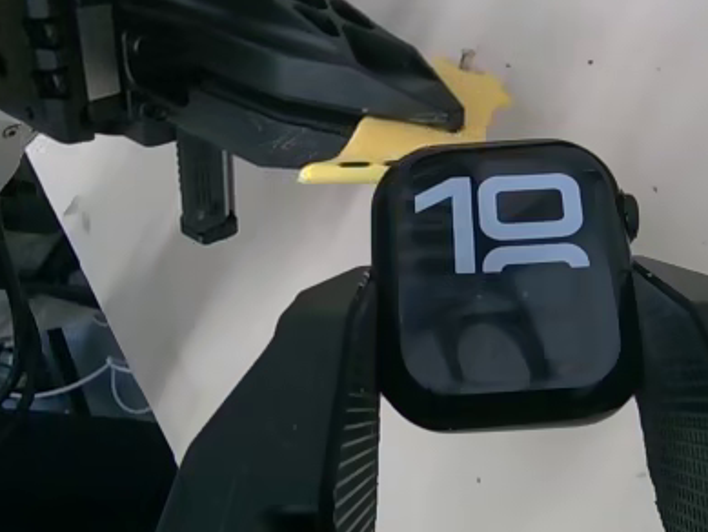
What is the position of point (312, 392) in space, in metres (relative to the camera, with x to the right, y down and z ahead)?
(-0.004, 0.012, 0.070)

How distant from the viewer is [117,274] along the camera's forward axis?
35.9 centimetres

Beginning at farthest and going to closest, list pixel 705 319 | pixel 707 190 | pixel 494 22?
pixel 494 22 → pixel 707 190 → pixel 705 319

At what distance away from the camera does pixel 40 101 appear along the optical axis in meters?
0.140

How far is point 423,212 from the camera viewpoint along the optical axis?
0.097 metres

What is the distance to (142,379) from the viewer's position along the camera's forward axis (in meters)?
0.326

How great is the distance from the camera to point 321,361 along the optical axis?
0.075 metres

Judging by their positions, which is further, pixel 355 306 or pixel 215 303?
pixel 215 303

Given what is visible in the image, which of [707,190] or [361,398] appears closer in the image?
[361,398]

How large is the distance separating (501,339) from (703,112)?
4.40 inches

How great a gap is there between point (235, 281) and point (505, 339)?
21.2cm

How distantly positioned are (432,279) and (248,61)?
0.177ft

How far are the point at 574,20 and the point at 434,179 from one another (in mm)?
128

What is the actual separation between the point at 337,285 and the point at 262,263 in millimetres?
187

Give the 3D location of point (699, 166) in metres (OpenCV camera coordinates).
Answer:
(0.083, -0.024, 0.164)

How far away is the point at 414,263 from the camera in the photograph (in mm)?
94

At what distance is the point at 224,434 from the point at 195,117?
8.4 centimetres

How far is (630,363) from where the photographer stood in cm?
8.8

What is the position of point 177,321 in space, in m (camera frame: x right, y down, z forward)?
(-0.074, 0.023, 0.316)

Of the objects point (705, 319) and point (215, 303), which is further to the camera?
point (215, 303)

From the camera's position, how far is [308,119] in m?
0.120

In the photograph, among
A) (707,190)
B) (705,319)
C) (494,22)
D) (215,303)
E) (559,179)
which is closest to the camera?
(705,319)

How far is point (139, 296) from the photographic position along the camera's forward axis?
1.121ft
